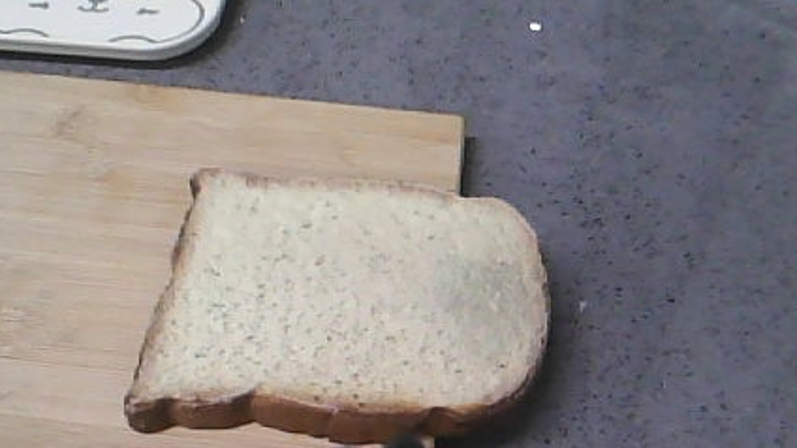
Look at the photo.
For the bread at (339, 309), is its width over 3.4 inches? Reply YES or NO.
YES
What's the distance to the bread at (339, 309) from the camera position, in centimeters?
It's about 32.6 centimeters away.
